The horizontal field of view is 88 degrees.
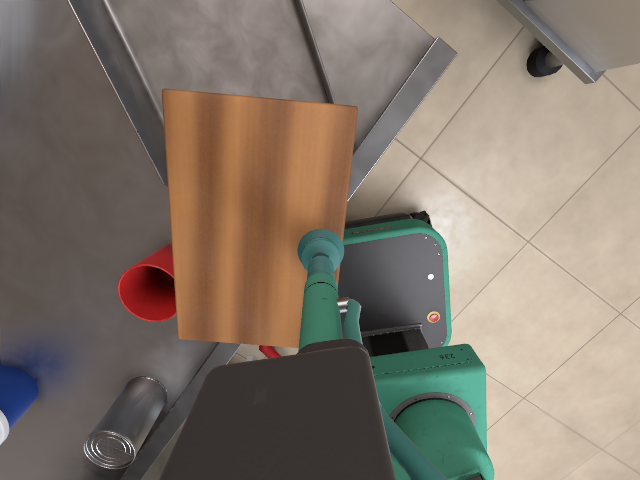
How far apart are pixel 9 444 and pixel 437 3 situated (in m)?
1.582

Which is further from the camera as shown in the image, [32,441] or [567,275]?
[567,275]

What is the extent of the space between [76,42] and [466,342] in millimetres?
1687

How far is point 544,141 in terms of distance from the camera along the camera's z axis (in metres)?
1.265

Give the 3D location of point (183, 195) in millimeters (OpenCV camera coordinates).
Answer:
(-91, -30, 220)

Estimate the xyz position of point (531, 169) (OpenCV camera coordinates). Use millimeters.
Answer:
(832, -277, 1300)

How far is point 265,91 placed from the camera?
381mm

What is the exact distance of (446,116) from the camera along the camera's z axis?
1.237 metres

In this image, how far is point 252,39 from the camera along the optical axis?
0.364m

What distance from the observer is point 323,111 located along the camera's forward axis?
202 mm

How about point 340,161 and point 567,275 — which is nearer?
point 340,161

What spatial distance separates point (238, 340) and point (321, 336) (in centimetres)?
15.4

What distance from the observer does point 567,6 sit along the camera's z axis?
0.815 m

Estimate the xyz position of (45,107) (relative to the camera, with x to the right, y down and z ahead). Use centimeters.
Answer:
(-32.5, -15.7, 39.2)

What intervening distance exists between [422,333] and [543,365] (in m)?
0.836

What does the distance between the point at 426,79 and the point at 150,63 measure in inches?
12.24

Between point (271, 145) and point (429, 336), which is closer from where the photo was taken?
point (271, 145)

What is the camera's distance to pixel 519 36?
1.152 meters

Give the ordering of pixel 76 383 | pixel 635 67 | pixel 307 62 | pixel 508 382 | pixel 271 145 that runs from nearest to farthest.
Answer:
1. pixel 271 145
2. pixel 307 62
3. pixel 76 383
4. pixel 635 67
5. pixel 508 382

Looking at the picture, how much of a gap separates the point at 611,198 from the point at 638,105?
1.145 ft

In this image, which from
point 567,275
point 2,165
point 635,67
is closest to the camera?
point 2,165

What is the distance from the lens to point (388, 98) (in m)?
0.388

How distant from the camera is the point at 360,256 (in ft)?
3.738
